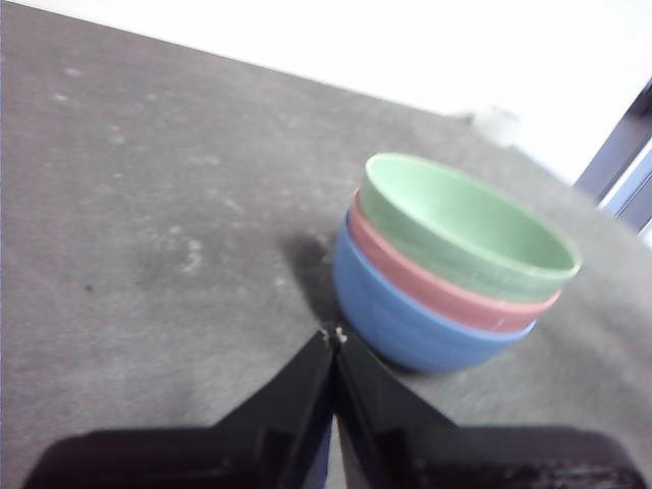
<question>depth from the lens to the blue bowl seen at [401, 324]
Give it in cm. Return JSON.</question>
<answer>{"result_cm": 27.7}</answer>
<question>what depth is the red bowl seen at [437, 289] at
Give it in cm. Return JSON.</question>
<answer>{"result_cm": 25.0}</answer>
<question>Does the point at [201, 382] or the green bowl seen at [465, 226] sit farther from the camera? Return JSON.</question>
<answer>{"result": "green bowl seen at [465, 226]"}</answer>
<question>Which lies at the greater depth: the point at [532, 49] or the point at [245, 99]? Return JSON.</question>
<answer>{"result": "point at [532, 49]"}</answer>
